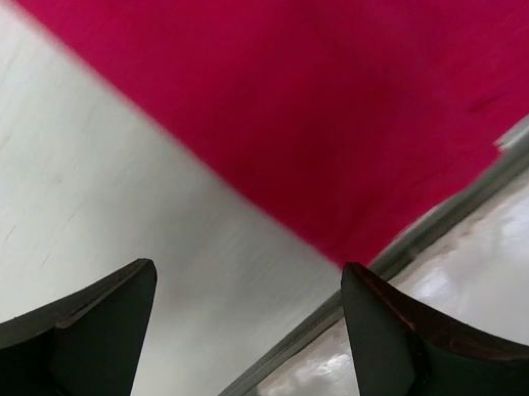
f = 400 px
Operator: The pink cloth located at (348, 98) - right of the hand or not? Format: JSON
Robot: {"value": true}
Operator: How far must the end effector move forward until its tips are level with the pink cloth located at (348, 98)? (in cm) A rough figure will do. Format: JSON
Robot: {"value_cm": 4}
